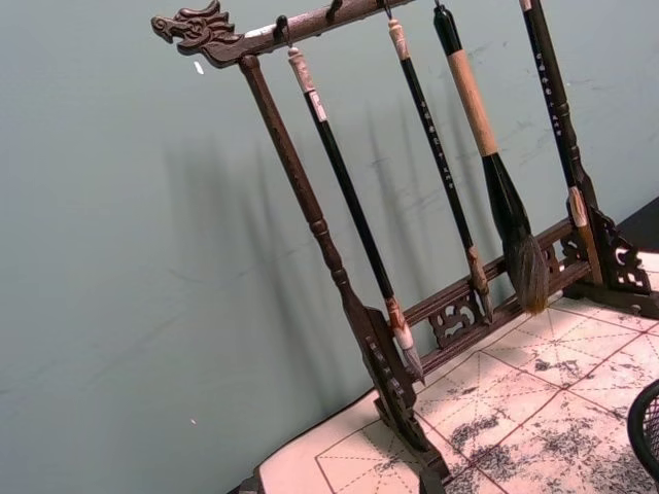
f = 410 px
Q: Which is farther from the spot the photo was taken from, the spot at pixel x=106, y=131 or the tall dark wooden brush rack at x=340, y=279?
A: The spot at pixel x=106, y=131
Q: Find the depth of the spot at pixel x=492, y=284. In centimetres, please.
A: 58.0 cm
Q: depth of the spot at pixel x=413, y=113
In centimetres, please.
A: 61.7 cm
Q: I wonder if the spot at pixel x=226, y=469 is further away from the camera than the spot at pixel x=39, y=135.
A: Yes
